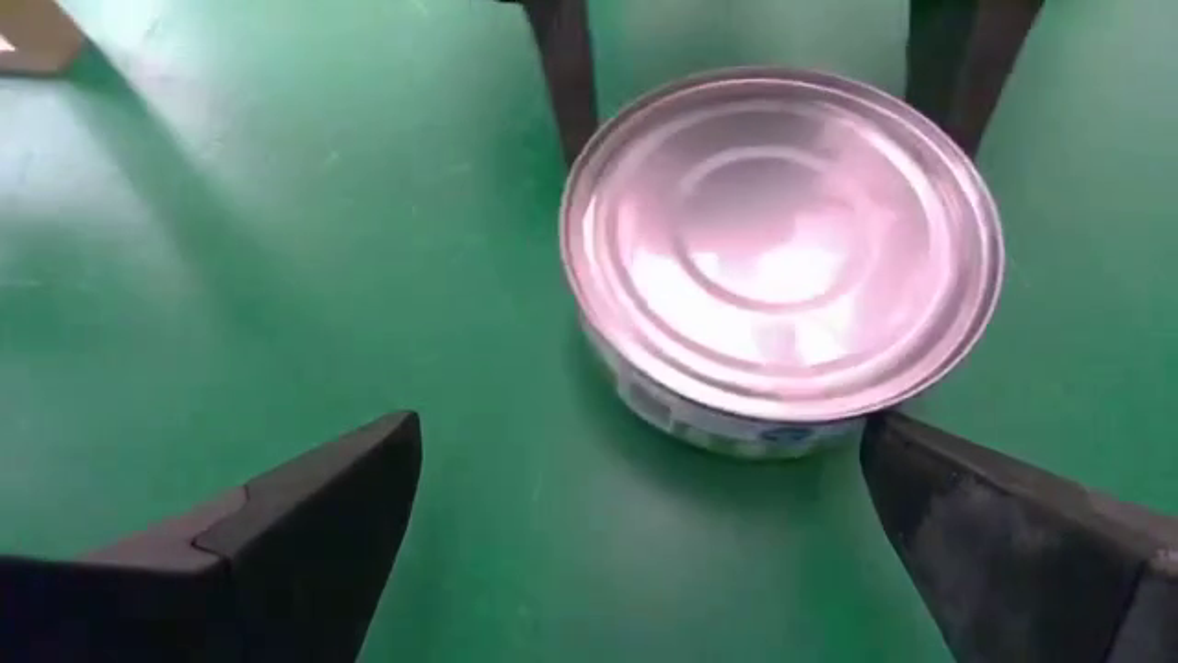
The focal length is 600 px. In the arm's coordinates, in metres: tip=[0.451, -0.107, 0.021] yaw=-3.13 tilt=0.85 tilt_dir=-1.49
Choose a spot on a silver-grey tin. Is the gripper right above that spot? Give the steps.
Silver-grey tin: pixel (783, 232)
Going straight down, the gripper lands at: (648, 479)
Offset right in the picture ≈ 0.027 m
Offset up in the picture ≈ 0.038 m
Picture right, in the arm's axes = (cos(yaw), sin(yaw)) = (cos(-3.13), sin(-3.13)) = (-1.000, -0.012)
Picture up, in the arm's axes = (-sin(yaw), cos(yaw)) = (0.012, -1.000)
Move = offset right × picture right + offset up × picture up = 0.027 × (-1.000, -0.012) + 0.038 × (0.012, -1.000) = (-0.027, -0.038) m
Goal = tip + move = (0.451, -0.107) + (-0.027, -0.038) = (0.424, -0.145) m
Length of the move = √((-0.027)² + (-0.038)²) = 0.047 m
Lined up (within 0.02 m)? 0.047 ≥ 0.02, so no
